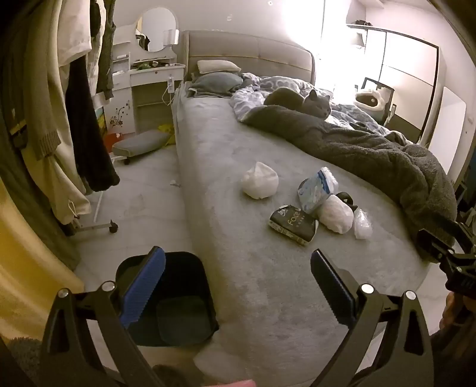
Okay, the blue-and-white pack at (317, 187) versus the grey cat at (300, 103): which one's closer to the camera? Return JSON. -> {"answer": "blue-and-white pack"}
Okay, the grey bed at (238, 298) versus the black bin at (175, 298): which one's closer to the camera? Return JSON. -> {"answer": "grey bed"}
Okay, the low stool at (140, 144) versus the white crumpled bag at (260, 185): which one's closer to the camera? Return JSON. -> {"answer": "white crumpled bag"}
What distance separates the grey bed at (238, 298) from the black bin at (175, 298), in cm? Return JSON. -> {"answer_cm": 41.5}
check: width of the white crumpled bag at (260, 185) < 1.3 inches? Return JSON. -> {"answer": false}
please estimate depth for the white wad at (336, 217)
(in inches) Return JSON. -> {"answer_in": 10.5}
